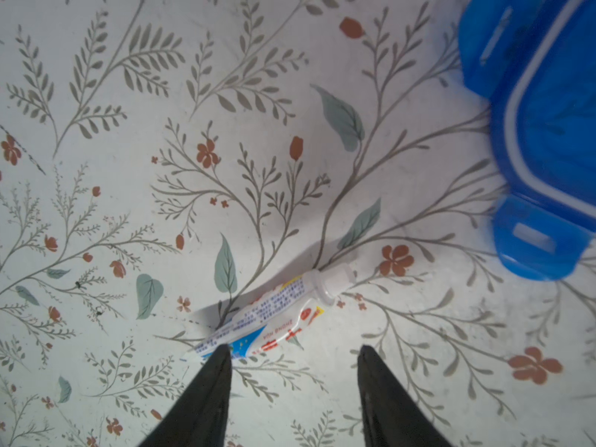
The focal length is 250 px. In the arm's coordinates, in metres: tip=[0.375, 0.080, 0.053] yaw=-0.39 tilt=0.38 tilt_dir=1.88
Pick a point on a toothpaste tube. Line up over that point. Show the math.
Toothpaste tube: pixel (269, 313)
Where the gripper would land: (308, 324)
Gap right in the picture ≈ -0.022 m
Gap up in the picture ≈ -0.002 m
Picture right, in the arm's axes = (cos(yaw), sin(yaw)) = (cos(-0.39), sin(-0.39)) = (0.925, -0.380)
Picture up, in the arm's axes = (-sin(yaw), cos(yaw)) = (0.380, 0.925)
Move = gap right × picture right + gap up × picture up = -0.022 × (0.925, -0.380) + (-0.002) × (0.380, 0.925) = (-0.021, 0.007) m
Goal = tip + move = (0.375, 0.080) + (-0.021, 0.007) = (0.354, 0.087) m
Distance to move = √((-0.021)² + 0.007²) = 0.022 m
Lined up before the move (within 0.02 m)? 0.022 ≥ 0.02, so no
